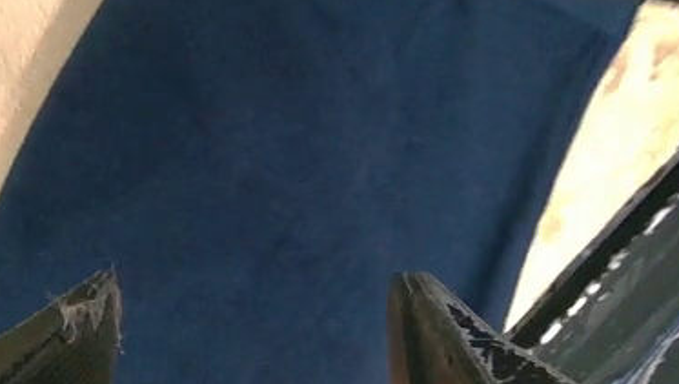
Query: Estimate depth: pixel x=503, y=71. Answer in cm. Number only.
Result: 25.7
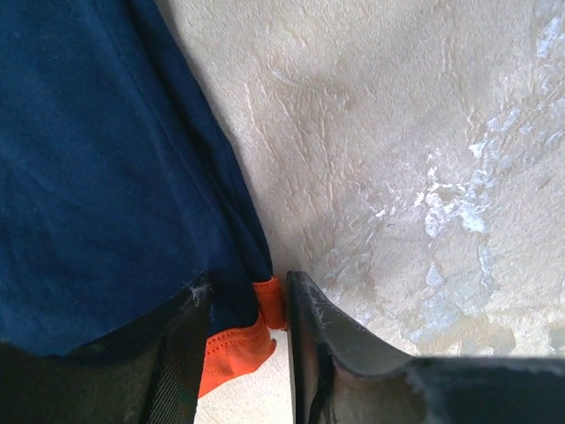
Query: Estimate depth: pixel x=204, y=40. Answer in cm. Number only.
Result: 12.6
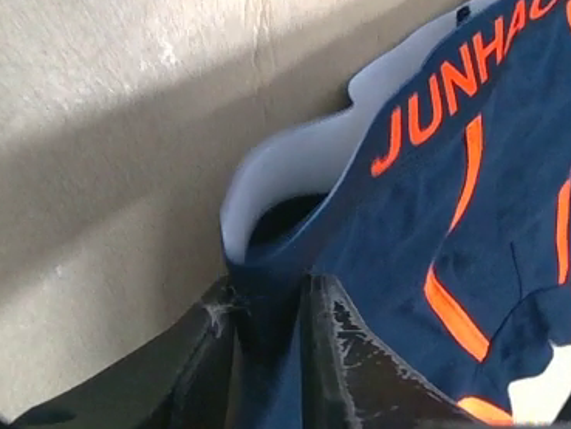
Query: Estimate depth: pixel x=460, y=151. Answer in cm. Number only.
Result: 22.0
